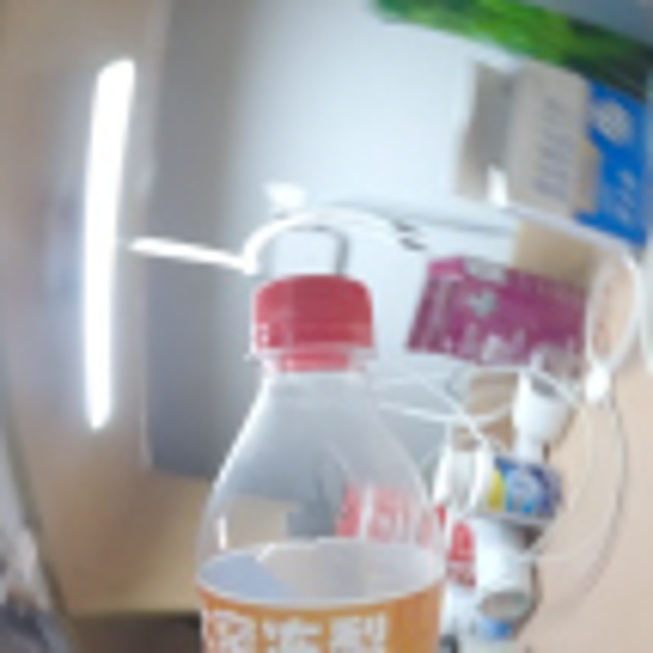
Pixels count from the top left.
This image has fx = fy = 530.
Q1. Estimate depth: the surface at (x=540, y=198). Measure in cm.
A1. It's 36.1 cm away.

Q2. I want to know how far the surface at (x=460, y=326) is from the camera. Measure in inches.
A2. Roughly 19.3 in.

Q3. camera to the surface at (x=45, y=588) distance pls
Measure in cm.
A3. Its depth is about 45.6 cm.

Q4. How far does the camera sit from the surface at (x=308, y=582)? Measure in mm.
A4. Approximately 81 mm.

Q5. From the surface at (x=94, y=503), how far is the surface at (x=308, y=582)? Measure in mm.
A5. I'd say 537 mm.

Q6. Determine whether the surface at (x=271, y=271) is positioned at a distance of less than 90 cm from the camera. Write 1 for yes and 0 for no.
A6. 1

